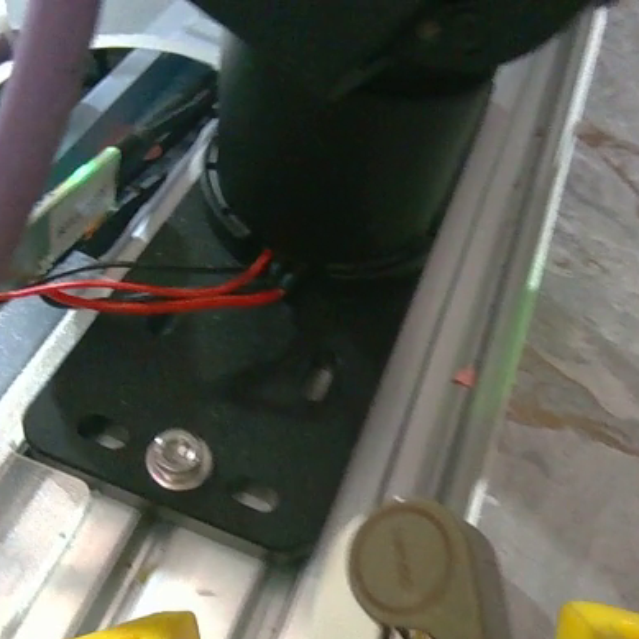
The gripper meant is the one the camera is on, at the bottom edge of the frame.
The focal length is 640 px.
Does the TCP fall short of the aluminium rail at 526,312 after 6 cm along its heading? Yes.
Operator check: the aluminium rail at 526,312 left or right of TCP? right
